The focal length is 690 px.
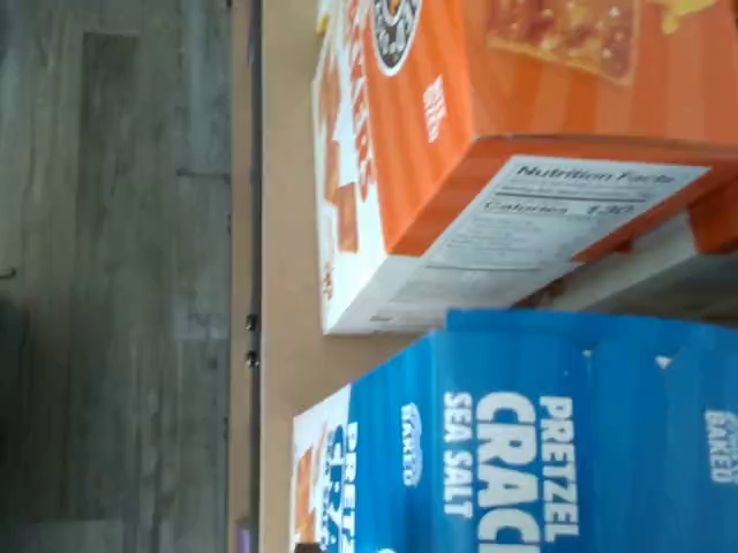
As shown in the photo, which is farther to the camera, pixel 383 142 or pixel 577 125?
pixel 383 142

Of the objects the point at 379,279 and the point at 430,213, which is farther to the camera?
the point at 379,279

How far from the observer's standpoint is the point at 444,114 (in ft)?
0.526

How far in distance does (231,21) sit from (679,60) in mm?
1170

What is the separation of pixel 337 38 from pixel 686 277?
170mm

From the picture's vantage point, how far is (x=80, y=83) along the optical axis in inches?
43.83

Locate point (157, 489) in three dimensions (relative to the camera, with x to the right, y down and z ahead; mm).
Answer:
(-309, 279, 975)

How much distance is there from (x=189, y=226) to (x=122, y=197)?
108 millimetres

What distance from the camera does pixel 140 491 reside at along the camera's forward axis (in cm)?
97.0

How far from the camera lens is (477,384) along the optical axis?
12.0cm

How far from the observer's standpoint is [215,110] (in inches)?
45.38

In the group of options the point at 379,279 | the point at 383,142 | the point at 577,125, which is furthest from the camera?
the point at 379,279

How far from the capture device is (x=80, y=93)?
3.635ft

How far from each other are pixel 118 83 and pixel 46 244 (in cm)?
29.1

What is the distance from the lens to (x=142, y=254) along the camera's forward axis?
3.479ft

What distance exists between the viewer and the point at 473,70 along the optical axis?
0.147 metres

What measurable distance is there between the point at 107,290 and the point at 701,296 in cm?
90.6

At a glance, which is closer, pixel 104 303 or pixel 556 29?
pixel 556 29

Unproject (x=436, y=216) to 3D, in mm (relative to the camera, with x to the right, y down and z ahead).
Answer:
(15, -20, 185)

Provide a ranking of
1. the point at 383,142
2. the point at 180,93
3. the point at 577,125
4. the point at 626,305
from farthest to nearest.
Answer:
the point at 180,93 > the point at 626,305 > the point at 383,142 > the point at 577,125

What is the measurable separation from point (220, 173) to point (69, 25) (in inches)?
13.59

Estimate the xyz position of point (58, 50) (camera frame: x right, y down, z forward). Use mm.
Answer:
(-513, -383, 1121)

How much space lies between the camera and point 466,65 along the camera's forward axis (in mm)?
148
